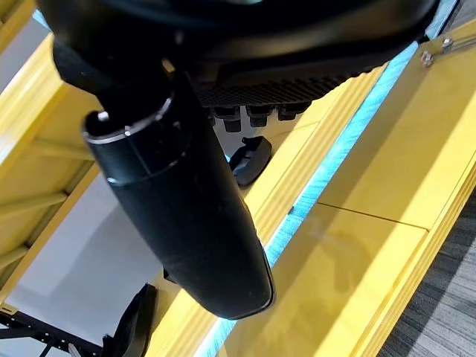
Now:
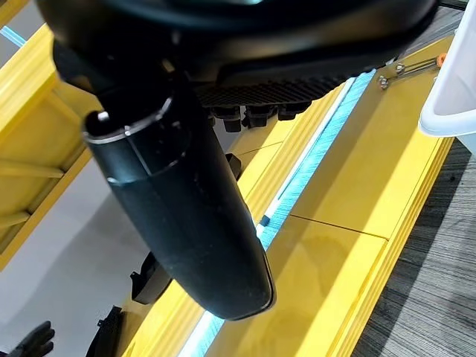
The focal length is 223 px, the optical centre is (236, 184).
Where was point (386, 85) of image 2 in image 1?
[430, 62]
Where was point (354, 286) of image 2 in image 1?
[388, 279]
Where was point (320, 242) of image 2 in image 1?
[351, 231]
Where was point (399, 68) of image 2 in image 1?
[447, 42]
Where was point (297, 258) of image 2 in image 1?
[325, 247]
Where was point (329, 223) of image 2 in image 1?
[360, 212]
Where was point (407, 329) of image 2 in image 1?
[442, 325]
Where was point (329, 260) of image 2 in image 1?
[360, 251]
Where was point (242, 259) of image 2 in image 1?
on the gripper
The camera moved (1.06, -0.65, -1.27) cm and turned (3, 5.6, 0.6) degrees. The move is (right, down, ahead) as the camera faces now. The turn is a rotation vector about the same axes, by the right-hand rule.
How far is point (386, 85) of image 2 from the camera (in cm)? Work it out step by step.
Same point in image 1: (430, 62)
Lens distortion: small
Corrected for the turn = (430, 62) rotated by (-3, -5.6, -0.6) degrees = (389, 83)
Parallax in x = 389 - 386 = 3 px, too small to triangulate
Depth ≈ 88.1 cm
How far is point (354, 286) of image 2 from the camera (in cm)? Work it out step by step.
Same point in image 1: (388, 279)
Lens distortion: small
Corrected for the turn = (388, 279) rotated by (-3, -5.6, -0.6) degrees = (362, 286)
Parallax in x = 362 - 354 = 8 px, too small to triangulate
Depth ≈ 47.6 cm
